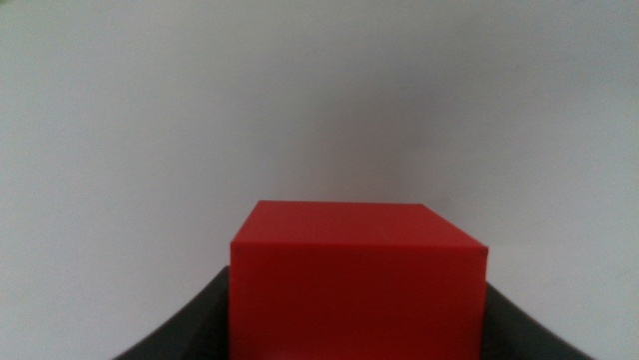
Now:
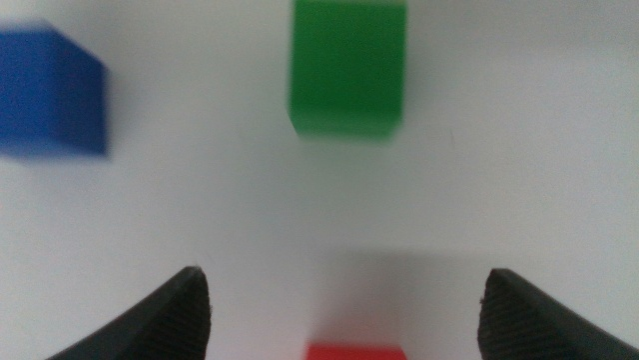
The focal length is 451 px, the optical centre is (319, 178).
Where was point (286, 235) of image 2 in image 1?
out of view
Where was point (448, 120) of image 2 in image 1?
out of view
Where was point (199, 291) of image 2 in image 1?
on the gripper
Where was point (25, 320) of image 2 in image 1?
out of view
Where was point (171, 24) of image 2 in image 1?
out of view
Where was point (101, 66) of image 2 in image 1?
out of view
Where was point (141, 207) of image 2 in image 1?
out of view
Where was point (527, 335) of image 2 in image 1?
on the gripper
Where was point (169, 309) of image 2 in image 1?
on the gripper
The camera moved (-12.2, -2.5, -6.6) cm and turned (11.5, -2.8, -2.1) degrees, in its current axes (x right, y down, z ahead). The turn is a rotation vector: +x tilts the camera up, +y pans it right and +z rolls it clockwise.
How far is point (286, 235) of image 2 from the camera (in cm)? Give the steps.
Match in image 1: out of view, so can't triangulate
Depth by eye ≈ 24.2 cm
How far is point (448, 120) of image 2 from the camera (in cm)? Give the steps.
Match in image 1: out of view, so can't triangulate
Depth by eye ≈ 24.6 cm
